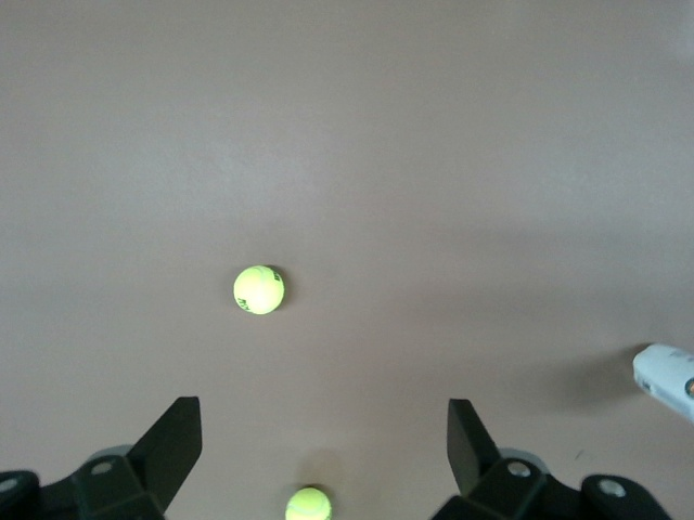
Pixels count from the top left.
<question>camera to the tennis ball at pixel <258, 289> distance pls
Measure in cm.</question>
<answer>Looks like 57 centimeters.</answer>
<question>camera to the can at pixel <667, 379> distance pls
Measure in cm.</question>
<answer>Looks like 53 centimeters.</answer>
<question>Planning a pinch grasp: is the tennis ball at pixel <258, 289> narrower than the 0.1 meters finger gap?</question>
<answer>yes</answer>
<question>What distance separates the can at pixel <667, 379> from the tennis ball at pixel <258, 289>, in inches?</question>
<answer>Approximately 21 inches.</answer>
